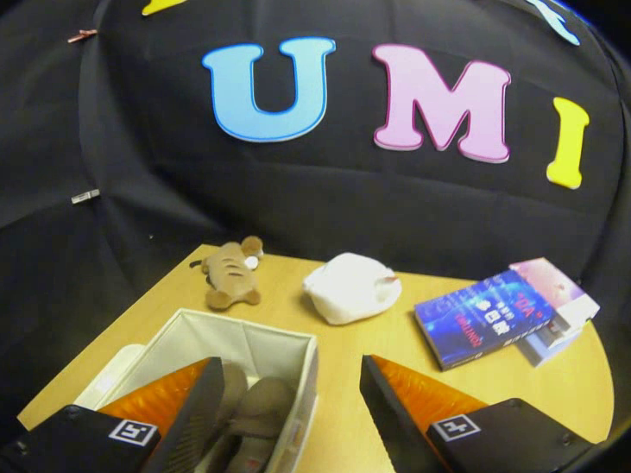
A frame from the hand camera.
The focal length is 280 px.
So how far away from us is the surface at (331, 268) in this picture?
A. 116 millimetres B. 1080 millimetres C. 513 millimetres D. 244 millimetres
C
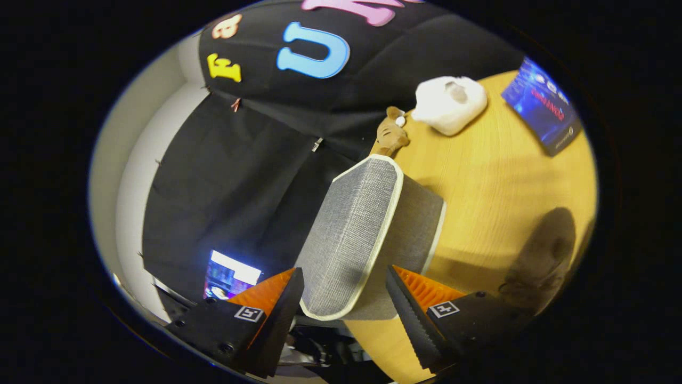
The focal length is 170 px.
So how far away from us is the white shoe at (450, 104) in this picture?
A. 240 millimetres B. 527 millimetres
A
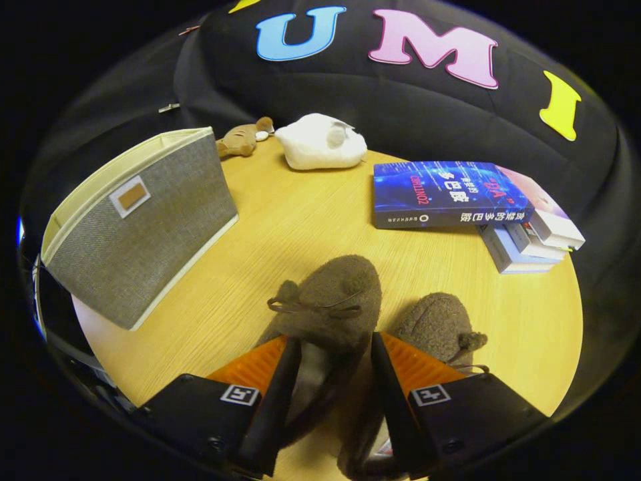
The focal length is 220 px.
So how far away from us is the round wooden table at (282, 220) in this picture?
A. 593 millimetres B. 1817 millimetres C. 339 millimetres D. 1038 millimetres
C
